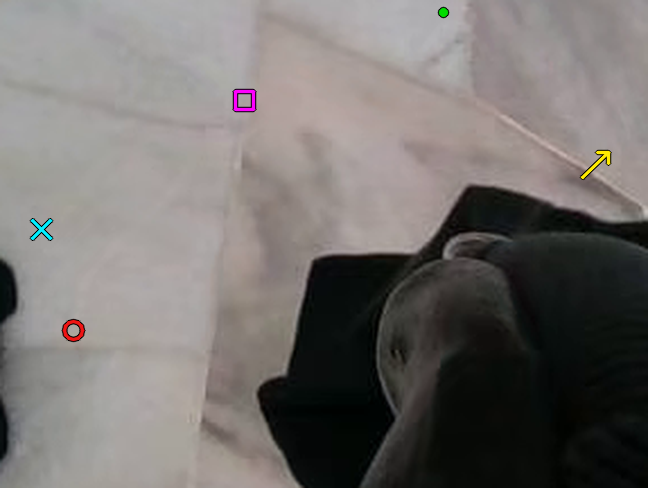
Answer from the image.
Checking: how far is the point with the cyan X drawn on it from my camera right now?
The depth is 736mm.
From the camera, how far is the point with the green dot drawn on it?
Depth: 750mm.
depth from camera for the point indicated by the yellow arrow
Depth: 702mm.
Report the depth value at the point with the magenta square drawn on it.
It's roughly 748mm from the lens.
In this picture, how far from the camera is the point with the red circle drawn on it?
The camera is 709mm from the point with the red circle drawn on it.
